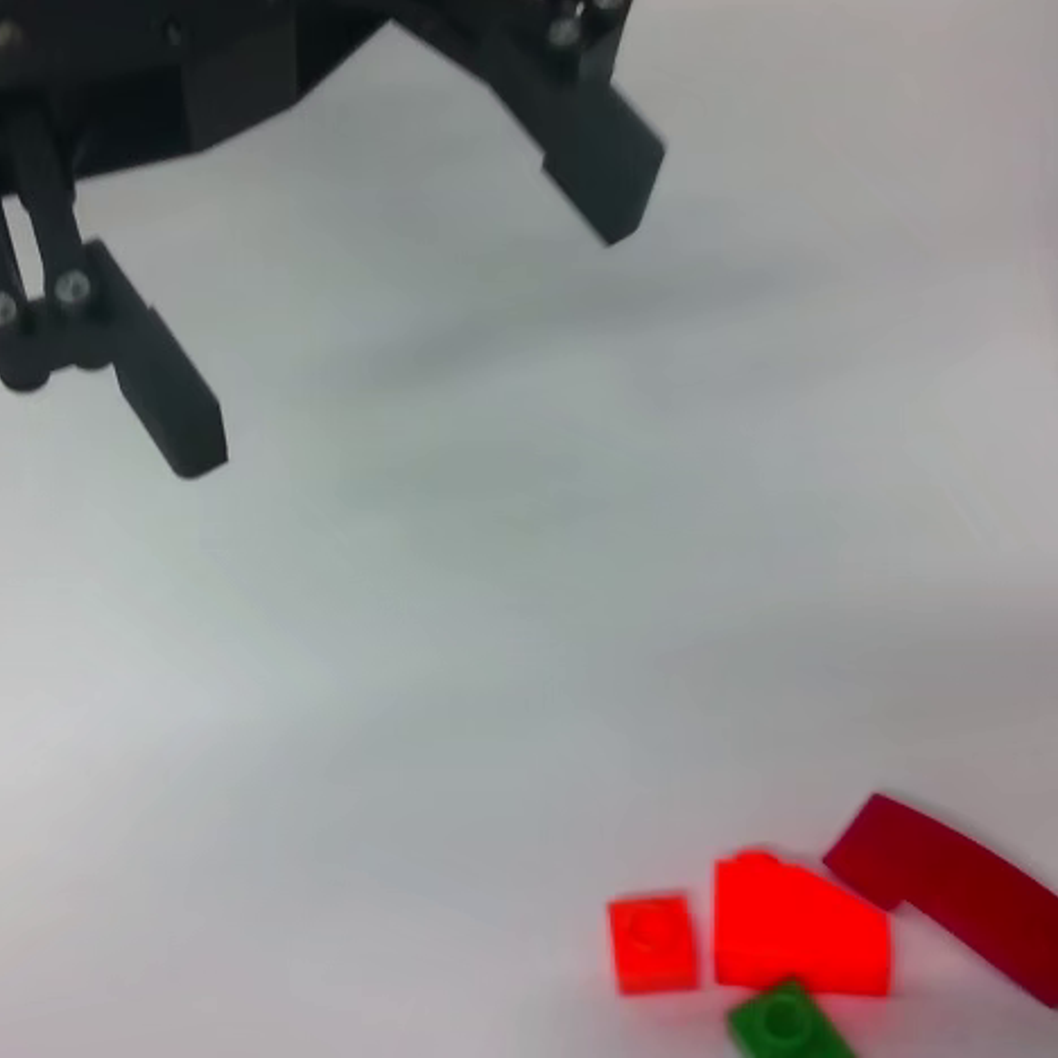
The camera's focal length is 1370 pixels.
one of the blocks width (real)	0.8 inches
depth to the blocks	10.2 inches
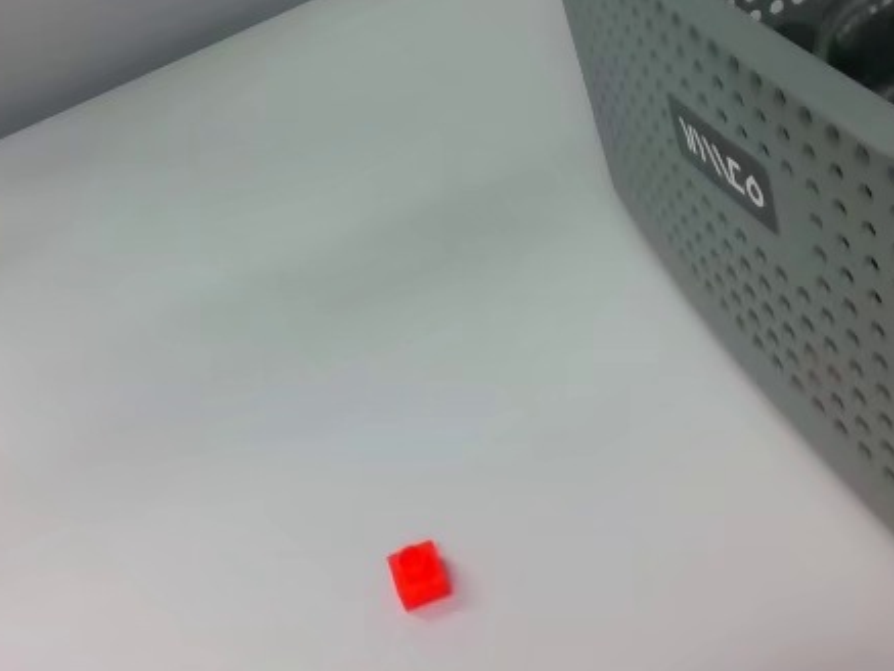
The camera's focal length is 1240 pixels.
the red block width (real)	0.7 inches
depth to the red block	15.3 inches
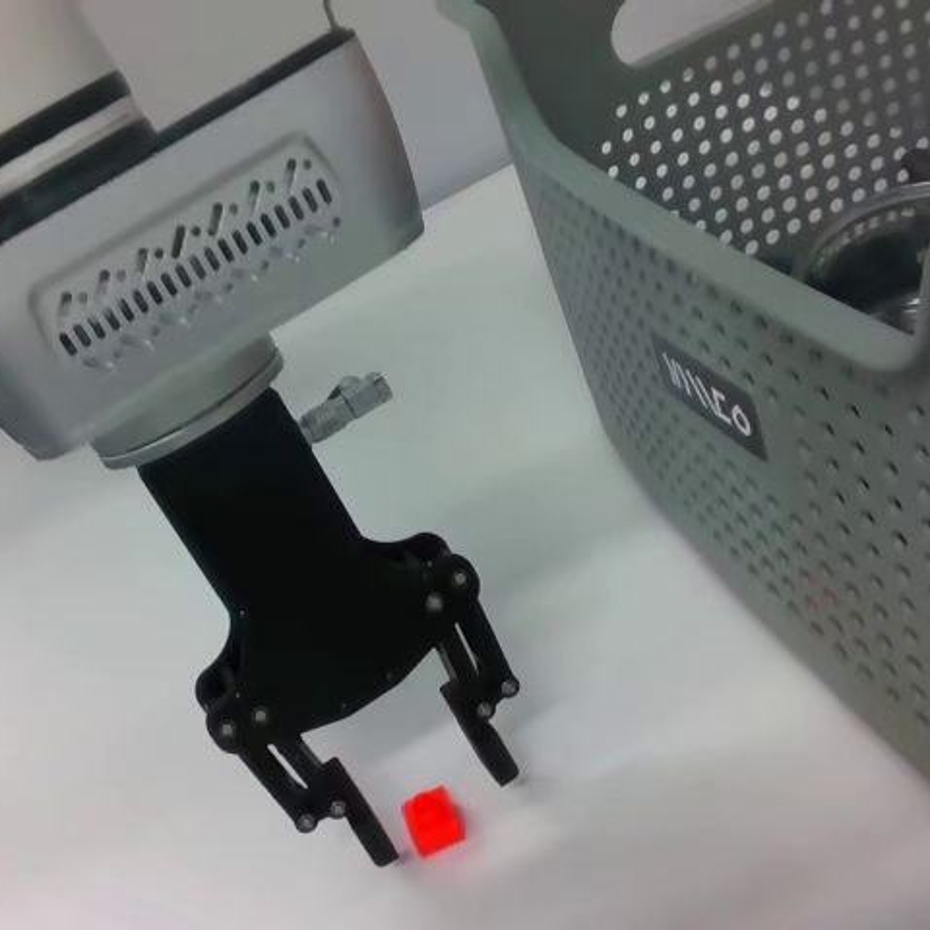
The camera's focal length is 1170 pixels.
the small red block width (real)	0.7 inches
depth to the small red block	14.6 inches
